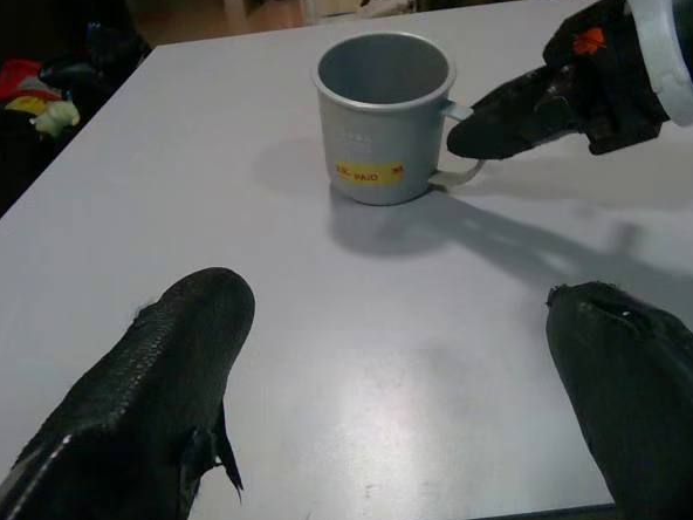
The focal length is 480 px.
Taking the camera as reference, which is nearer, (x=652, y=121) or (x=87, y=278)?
(x=652, y=121)

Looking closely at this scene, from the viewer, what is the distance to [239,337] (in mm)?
94

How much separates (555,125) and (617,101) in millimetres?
27

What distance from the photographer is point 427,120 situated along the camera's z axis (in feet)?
0.927

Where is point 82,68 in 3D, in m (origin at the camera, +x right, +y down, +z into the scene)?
(-0.593, -0.430, 1.071)

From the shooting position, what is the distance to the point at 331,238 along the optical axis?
1.046 feet

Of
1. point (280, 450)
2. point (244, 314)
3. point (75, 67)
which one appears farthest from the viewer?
point (75, 67)

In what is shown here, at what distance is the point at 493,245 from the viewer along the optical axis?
29.7cm

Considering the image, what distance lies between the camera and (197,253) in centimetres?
32.0

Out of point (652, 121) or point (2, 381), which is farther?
point (2, 381)

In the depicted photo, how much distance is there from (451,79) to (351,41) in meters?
0.076

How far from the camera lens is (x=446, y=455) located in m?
0.209

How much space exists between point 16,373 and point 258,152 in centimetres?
23.2

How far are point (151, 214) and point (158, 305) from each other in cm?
30.2

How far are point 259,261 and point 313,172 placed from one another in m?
0.099

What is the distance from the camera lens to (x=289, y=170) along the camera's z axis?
379mm

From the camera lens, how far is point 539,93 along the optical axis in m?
0.217

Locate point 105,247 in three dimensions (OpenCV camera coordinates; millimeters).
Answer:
(-168, -9, 335)

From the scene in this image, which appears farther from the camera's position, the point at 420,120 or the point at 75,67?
the point at 75,67

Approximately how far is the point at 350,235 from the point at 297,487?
161mm

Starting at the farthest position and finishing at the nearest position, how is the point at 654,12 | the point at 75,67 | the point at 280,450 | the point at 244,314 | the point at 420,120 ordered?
the point at 75,67 → the point at 420,120 → the point at 280,450 → the point at 654,12 → the point at 244,314

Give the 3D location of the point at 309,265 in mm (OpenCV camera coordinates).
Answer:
(-23, 3, 303)

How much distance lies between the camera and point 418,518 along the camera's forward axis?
19.2 centimetres
